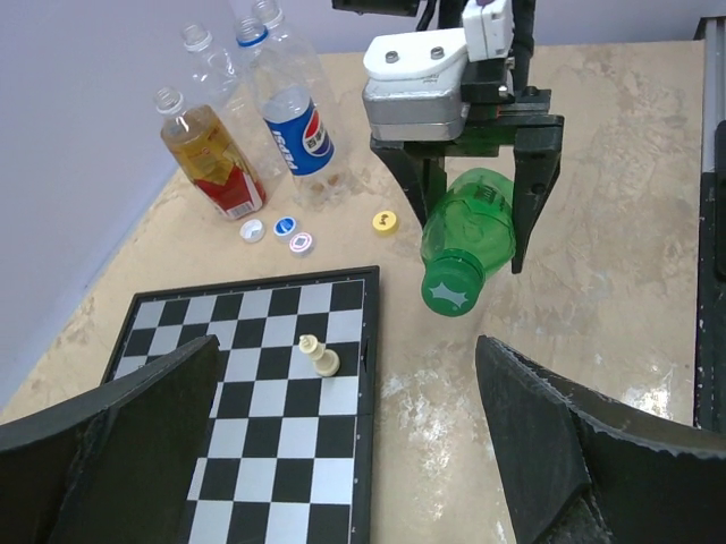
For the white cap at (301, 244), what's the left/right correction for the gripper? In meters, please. left 0.073
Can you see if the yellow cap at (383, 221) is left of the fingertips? no
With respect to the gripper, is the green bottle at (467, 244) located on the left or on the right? right
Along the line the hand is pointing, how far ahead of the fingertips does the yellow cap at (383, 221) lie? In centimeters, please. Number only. 31.1
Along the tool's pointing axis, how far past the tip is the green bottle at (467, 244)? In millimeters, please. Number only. 97
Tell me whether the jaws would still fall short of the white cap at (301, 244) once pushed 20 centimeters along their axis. yes
